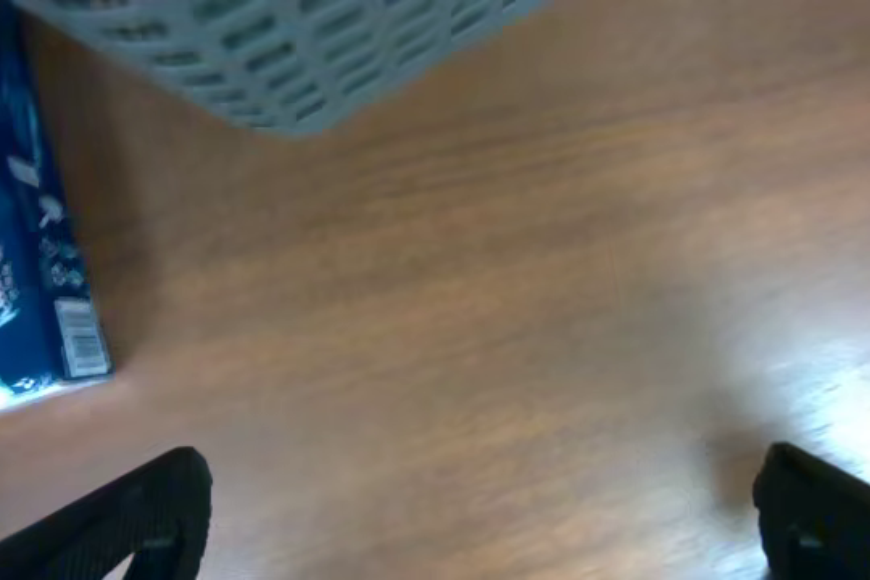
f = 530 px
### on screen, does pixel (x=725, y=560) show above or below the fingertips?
Below

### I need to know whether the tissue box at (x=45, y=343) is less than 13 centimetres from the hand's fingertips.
No

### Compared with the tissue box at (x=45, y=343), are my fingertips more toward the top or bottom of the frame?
Bottom

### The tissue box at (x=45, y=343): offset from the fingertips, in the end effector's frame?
25.2 centimetres left; 7.9 centimetres down; 17.2 centimetres forward

